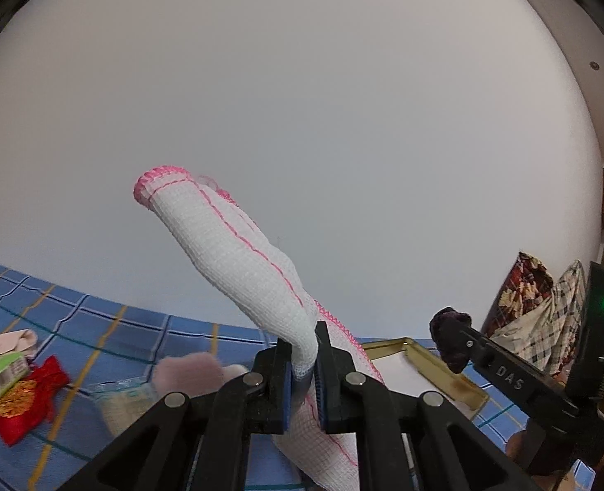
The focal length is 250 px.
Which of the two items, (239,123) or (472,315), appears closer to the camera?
(239,123)

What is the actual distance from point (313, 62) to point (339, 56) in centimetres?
4.0

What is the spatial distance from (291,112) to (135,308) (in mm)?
370

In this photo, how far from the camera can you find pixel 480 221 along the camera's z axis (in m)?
0.425

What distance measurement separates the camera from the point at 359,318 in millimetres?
419

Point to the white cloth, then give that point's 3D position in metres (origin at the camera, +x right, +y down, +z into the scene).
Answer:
(231, 259), at (-0.022, 0.004, 0.077)

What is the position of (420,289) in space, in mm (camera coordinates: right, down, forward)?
(222, 80, 434)

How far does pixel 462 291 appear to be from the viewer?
467 mm

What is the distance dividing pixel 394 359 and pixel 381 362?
0.033m

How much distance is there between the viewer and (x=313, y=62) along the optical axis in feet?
0.920

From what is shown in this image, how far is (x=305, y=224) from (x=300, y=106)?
0.544ft

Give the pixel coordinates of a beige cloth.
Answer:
(12, 342)

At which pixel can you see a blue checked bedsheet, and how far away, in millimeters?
[91, 329], 243 millimeters

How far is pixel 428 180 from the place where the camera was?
37.3 cm

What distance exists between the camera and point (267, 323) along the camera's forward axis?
0.083m

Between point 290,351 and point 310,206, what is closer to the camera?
point 290,351

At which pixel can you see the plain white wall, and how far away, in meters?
(297, 124), 0.311 meters

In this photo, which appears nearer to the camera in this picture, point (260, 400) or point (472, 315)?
point (260, 400)

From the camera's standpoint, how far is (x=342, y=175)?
1.129 feet

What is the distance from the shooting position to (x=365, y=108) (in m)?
0.318

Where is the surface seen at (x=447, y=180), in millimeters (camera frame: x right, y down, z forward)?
(254, -115, 382)
